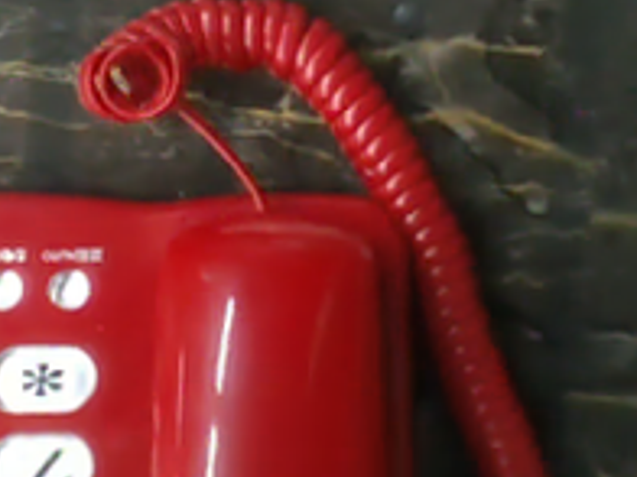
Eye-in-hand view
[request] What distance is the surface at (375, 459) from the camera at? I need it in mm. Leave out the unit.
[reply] 297
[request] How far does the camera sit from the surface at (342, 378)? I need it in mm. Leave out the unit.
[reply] 293
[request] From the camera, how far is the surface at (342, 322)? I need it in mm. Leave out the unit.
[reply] 295
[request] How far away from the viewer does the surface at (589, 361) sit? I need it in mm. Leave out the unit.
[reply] 335
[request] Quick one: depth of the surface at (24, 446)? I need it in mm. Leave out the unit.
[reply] 308
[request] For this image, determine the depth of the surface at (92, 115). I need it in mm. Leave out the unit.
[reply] 335
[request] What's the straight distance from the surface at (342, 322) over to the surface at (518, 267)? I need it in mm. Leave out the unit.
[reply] 57
